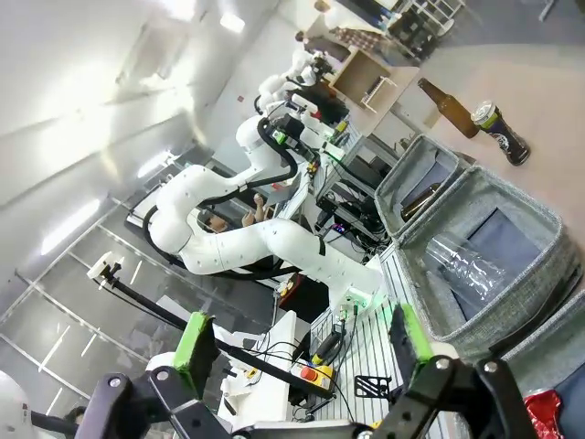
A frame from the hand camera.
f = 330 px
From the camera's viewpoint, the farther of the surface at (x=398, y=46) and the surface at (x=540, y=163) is the surface at (x=398, y=46).
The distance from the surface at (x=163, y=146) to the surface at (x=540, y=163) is 15ft.
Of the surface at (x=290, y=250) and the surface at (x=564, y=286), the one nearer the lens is the surface at (x=564, y=286).
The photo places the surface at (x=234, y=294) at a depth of 13ft.
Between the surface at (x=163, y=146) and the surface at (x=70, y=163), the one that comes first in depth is the surface at (x=70, y=163).
